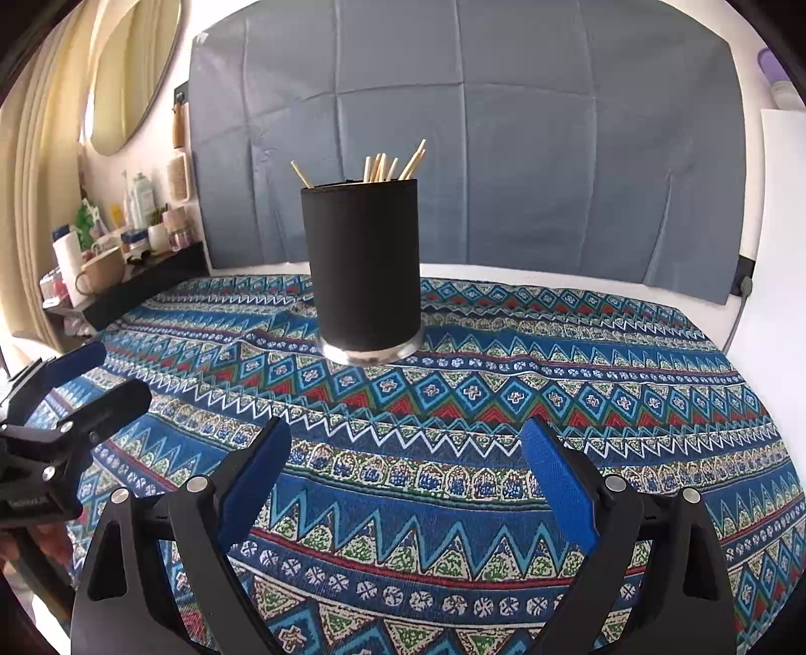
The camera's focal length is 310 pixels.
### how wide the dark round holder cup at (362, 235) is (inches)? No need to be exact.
Best guess: 4 in.

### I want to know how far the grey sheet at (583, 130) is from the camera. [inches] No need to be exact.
Roughly 13 in.

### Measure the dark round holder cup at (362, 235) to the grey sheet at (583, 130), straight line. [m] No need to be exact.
Looks like 0.40 m.

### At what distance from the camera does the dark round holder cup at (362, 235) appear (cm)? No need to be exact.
It's about 24 cm away.

